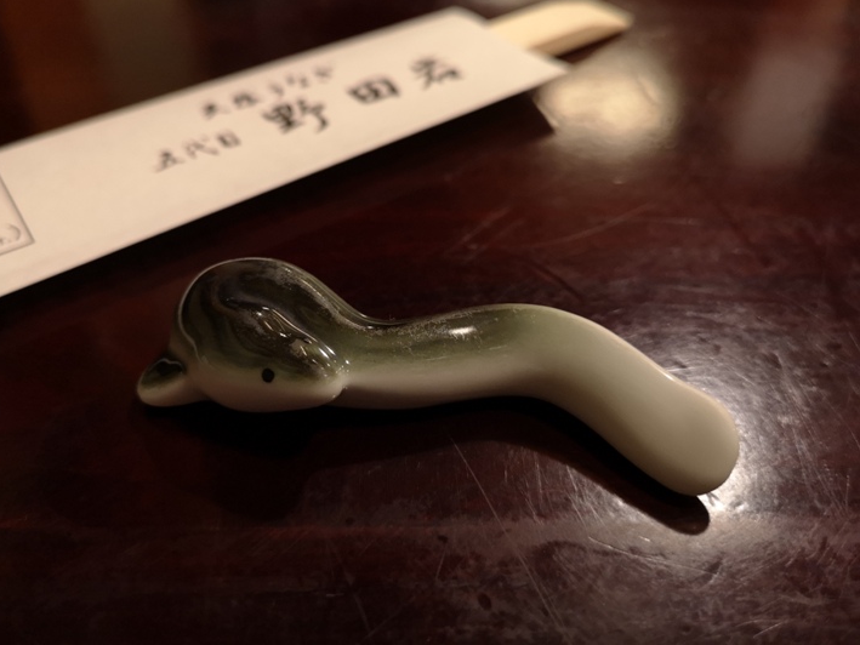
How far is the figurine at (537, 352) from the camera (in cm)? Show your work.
Opposite edges: (172, 325), (735, 421)
True size: about 6.9 cm
Size in pixels = sqrt((735 - 172)^2 + (421 - 325)^2) = 571 px
Focal length: about 760 px
Depth = focal length * true size / size in pixels = 760 * 6.9 / 571 = 9.2 cm
